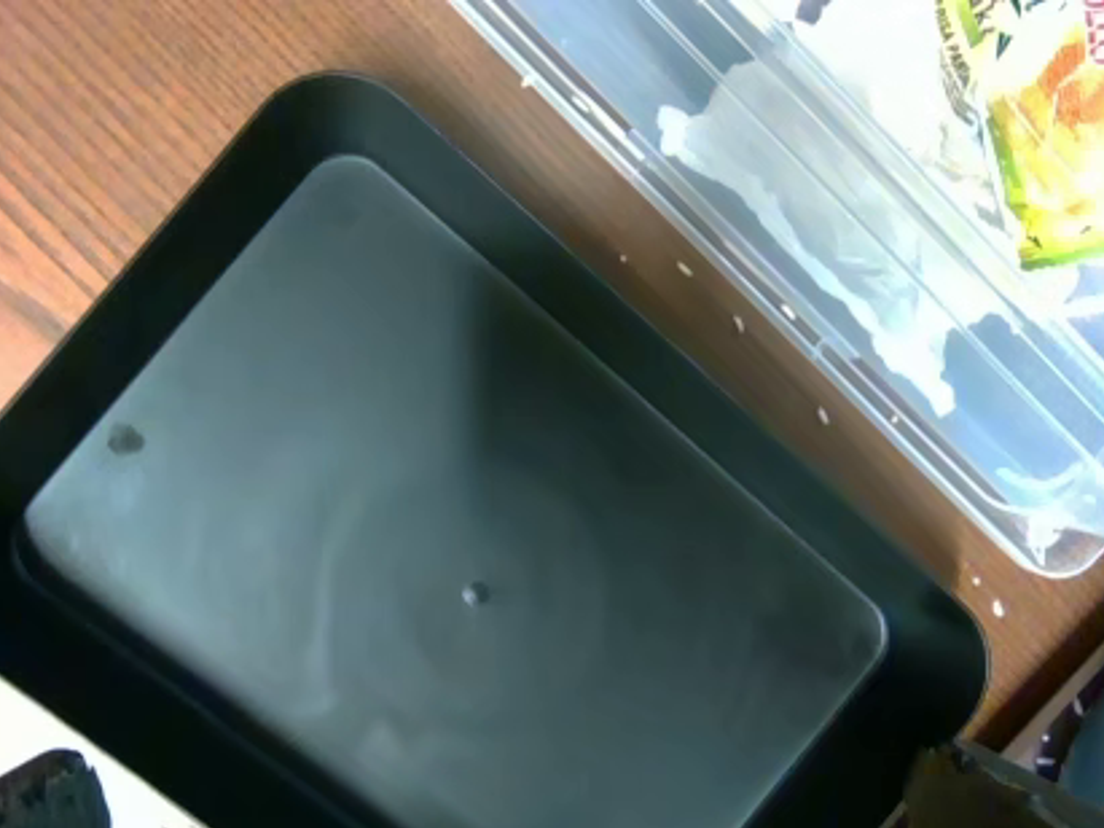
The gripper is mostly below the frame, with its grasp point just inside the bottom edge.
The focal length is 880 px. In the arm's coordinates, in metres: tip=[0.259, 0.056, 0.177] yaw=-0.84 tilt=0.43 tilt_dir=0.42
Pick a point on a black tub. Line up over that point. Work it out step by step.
Black tub: at (372, 536)
Spot straight below the gripper: (415, 561)
Gap right in the image ≈ -0.015 m
Gap up in the image ≈ 0.008 m
Image right, in the arm's axes = (cos(yaw), sin(yaw)) = (cos(-0.84), sin(-0.84)) = (0.667, -0.745)
Image up, in the arm's axes = (-sin(yaw), cos(yaw)) = (0.745, 0.667)
Move = gap right × image right + gap up × image up = -0.015 × (0.667, -0.745) + 0.008 × (0.745, 0.667) = (-0.004, 0.017) m
Goal = tip + move = (0.259, 0.056) + (-0.004, 0.017) = (0.255, 0.073) m
Distance to move = √((-0.004)² + 0.017²) = 0.017 m
Lined up already (within 0.02 m)? 0.017 < 0.02, so yes
